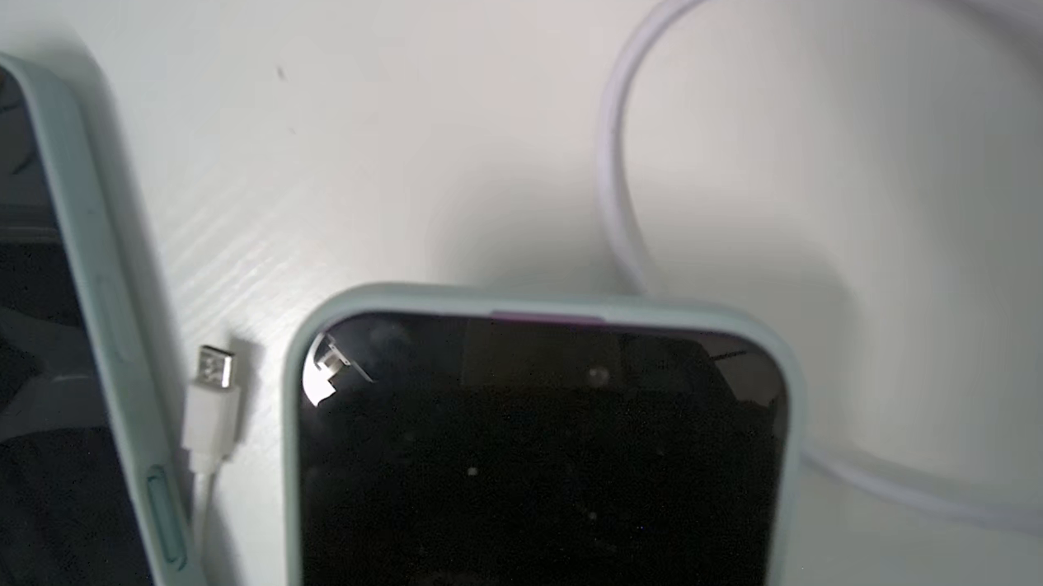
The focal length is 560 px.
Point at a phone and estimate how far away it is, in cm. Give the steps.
Position in the image: (539, 468)
Edges: (289, 546), (781, 546)
Size in the image = 781 − 289 = 492 px
Real size ≈ 7.2 cm
Depth = focal length × real size ÷ size in the image = 560 × 7.2 ÷ 492 = 8.2 cm
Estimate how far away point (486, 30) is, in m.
0.113
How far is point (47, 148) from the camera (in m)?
0.113
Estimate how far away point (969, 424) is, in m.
0.106
